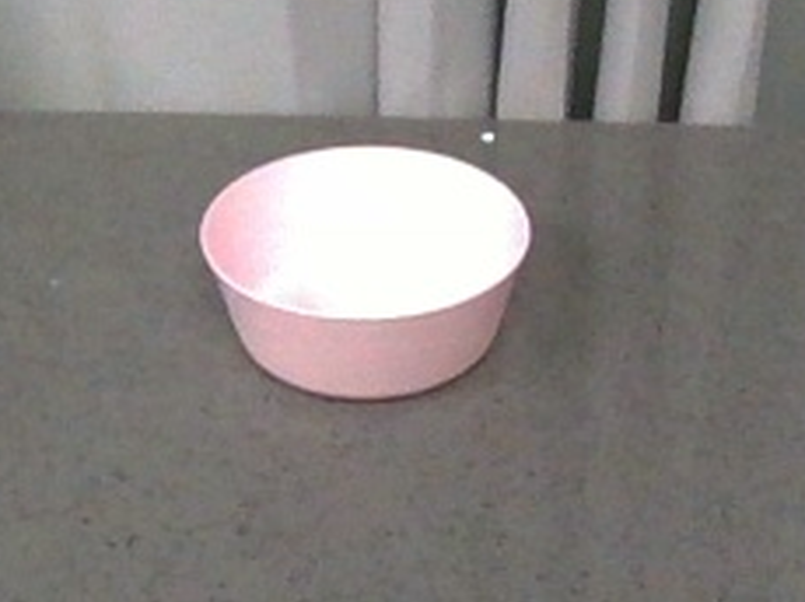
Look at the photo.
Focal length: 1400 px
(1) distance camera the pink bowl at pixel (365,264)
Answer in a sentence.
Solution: The range from the camera to the pink bowl at pixel (365,264) is 564 millimetres.
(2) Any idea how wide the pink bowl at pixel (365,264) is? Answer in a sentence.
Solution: For the pink bowl at pixel (365,264), the width is 110 millimetres.
